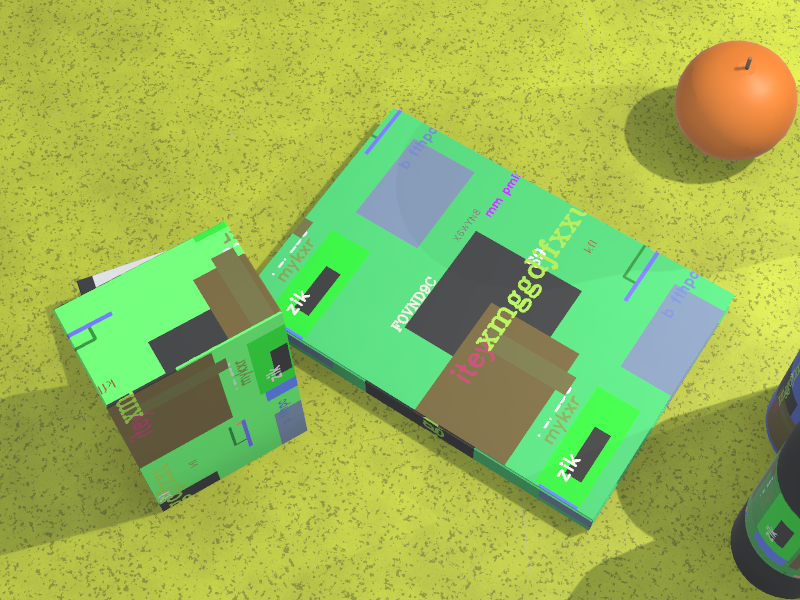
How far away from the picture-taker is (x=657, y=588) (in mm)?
762

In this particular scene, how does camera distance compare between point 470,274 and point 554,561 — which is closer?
point 554,561

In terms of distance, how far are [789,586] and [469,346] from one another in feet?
0.723

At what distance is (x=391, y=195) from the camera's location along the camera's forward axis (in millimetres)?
857

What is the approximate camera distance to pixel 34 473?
0.798 metres

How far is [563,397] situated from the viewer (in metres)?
0.795

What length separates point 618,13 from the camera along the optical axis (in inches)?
36.91

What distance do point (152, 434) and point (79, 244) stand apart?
0.211m

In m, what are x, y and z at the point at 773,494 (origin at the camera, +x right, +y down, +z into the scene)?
(0.183, 0.095, 0.678)

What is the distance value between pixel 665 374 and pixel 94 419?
0.333 m

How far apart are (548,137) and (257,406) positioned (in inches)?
11.10

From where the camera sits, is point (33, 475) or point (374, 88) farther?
point (374, 88)

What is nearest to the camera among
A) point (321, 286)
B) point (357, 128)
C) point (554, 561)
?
point (554, 561)

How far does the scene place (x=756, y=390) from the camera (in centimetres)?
81.3

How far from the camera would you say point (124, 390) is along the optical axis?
2.129 feet

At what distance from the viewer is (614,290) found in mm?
825

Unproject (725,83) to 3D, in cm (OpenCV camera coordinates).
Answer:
(19.5, -13.0, 83.1)
